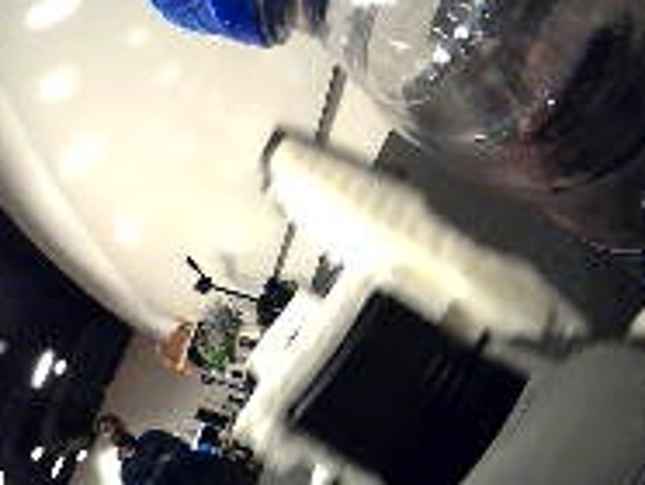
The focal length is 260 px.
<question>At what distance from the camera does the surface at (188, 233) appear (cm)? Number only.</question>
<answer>107.1</answer>
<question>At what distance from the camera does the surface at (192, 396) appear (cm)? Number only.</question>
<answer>488.5</answer>
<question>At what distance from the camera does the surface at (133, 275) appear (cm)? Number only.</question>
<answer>178.6</answer>
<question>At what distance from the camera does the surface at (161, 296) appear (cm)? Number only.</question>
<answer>204.6</answer>
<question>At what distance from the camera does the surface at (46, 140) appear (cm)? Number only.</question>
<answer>66.7</answer>
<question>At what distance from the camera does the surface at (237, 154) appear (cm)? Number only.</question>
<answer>67.5</answer>
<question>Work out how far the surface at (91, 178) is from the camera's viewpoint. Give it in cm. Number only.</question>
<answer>84.5</answer>
